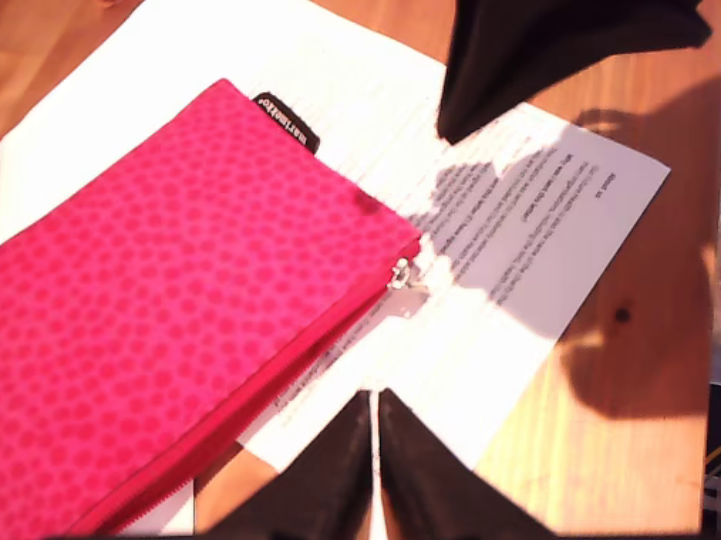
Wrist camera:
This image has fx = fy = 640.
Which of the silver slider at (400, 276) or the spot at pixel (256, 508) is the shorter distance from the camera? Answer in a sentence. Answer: The spot at pixel (256, 508) is nearer the lens.
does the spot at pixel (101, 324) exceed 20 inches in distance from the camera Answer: No.
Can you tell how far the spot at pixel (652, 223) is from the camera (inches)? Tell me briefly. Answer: 11.1 inches.
